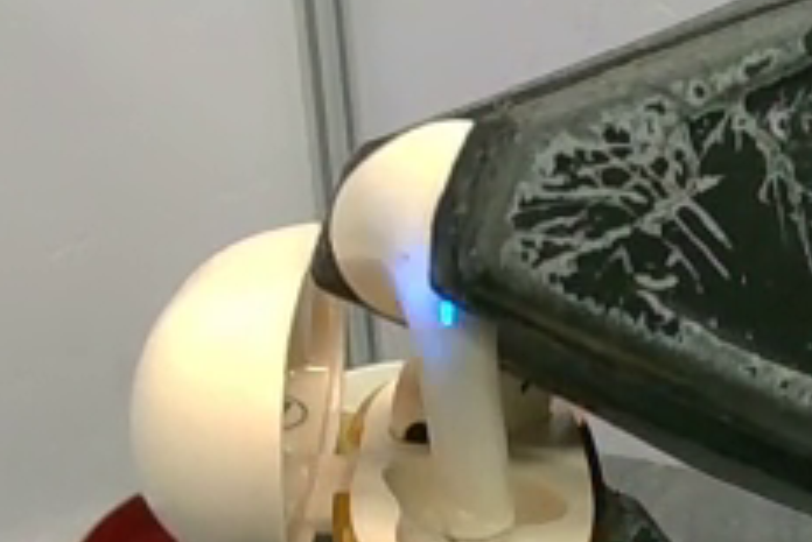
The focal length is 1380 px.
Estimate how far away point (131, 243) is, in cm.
88.3
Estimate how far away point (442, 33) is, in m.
0.940
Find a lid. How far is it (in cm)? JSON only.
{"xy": [236, 400], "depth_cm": 11.5}
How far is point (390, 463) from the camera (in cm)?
12.3
